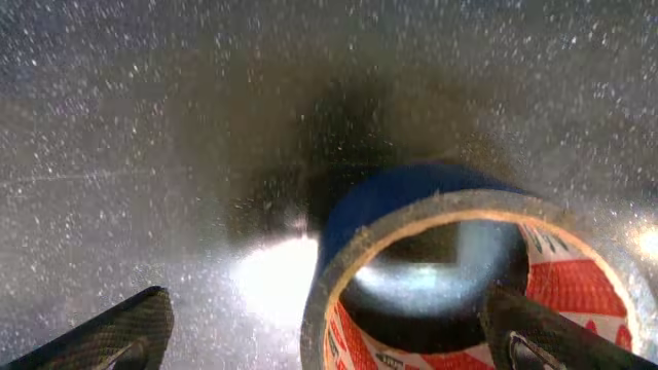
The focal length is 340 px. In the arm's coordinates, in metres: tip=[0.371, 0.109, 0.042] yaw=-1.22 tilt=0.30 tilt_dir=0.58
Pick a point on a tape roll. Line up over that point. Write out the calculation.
Tape roll: pixel (437, 196)
Where the gripper would land: (328, 291)
Offset right in the picture ≈ 0.025 m
Offset up in the picture ≈ 0.033 m
Picture right, in the arm's axes = (cos(yaw), sin(yaw)) = (cos(-1.22), sin(-1.22)) = (0.344, -0.939)
Picture up, in the arm's axes = (-sin(yaw), cos(yaw)) = (0.939, 0.344)
Move = offset right · picture right + offset up · picture up = 0.025 · (0.344, -0.939) + 0.033 · (0.939, 0.344) = (0.040, -0.012) m
Target = tip + move = (0.371, 0.109) + (0.040, -0.012) = (0.411, 0.097) m
Distance to move = √(0.040² + (-0.012)²) = 0.042 m
Lined up before moving (within 0.02 m)? 0.042 ≥ 0.02, so no
